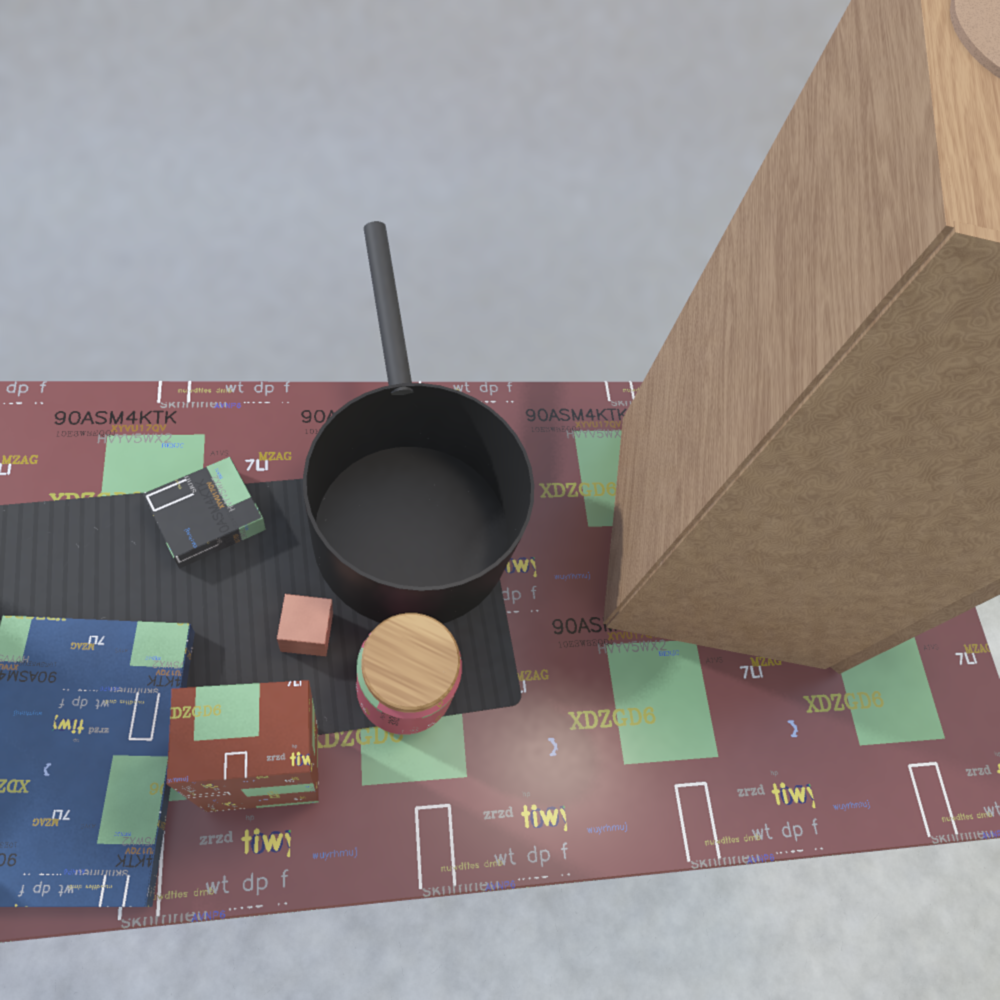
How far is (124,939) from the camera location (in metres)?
1.374

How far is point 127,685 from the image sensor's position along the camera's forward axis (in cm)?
73.3

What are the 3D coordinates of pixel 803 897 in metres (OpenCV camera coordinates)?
(0.541, 0.709, 1.558)

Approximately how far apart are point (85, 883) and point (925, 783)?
74.0 cm

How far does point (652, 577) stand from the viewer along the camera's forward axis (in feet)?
2.371

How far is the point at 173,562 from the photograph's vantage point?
81.0cm

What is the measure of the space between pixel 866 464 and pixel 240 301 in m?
0.925

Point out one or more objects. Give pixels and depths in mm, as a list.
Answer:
- box (204, 512): 805 mm

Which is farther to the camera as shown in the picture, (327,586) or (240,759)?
(327,586)

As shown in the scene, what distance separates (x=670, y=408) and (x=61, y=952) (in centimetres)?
128.5

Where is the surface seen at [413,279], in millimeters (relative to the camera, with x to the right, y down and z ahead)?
(-118, -301, 1195)

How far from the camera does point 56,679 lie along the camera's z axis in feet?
2.385

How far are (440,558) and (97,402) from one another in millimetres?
376

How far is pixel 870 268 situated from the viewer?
42.1cm

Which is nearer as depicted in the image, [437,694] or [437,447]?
[437,694]

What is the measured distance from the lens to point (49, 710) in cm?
71.6

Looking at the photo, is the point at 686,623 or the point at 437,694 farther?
the point at 686,623

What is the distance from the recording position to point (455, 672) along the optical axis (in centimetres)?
70.9
